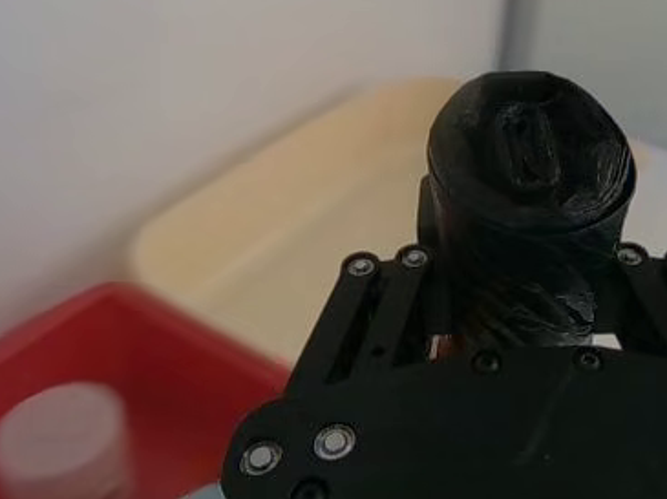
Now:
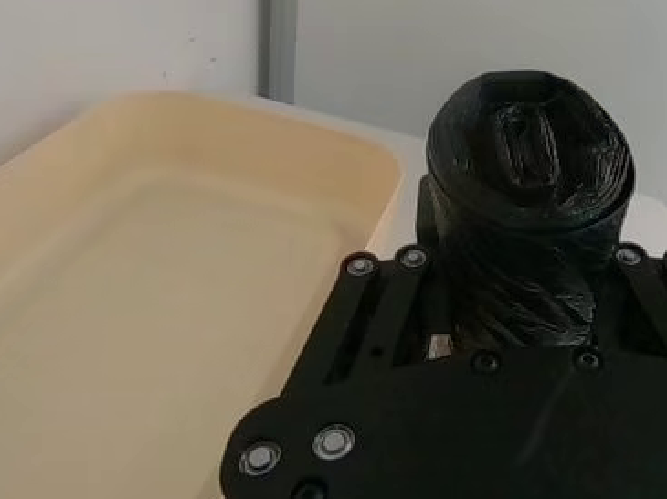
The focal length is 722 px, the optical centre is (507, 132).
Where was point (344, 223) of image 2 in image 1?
hidden
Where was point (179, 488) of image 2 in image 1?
hidden
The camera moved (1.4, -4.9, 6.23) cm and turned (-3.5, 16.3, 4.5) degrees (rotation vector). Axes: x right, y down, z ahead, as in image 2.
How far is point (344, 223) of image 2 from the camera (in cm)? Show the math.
Match in image 1: hidden, so can't triangulate
Depth by eye ≈ 63.0 cm
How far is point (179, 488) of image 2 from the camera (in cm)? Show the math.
Match in image 1: hidden, so can't triangulate
Depth by eye ≈ 41.0 cm
